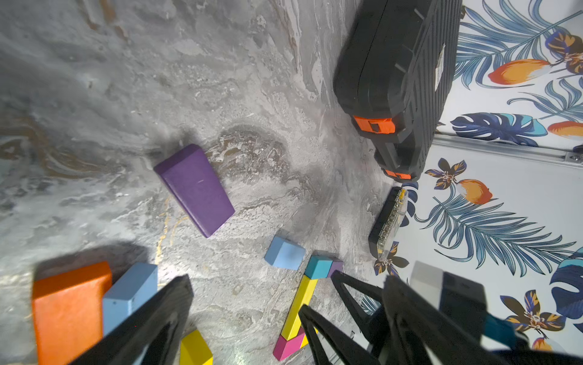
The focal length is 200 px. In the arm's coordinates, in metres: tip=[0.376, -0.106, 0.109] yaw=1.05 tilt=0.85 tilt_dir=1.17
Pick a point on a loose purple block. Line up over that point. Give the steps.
Loose purple block: at (195, 189)
Spot straight below the gripper: (201, 219)
Error right in the image ≈ 0.000 m
Error up in the image ≈ 0.023 m
Image right, in the arm's axes = (cos(yaw), sin(yaw)) = (cos(1.05), sin(1.05)) = (0.498, 0.867)
Image up, in the arm's axes = (-sin(yaw), cos(yaw)) = (-0.867, 0.498)
Move = error right × image right + error up × image up = 0.000 × (0.498, 0.867) + 0.023 × (-0.867, 0.498) = (-0.020, 0.011) m
Target = tip + move = (0.376, -0.106) + (-0.020, 0.011) = (0.356, -0.095) m
Length of the move = √((-0.020)² + 0.011²) = 0.023 m
Lined up before moving (within 0.02 m)? 0.023 ≥ 0.02, so no
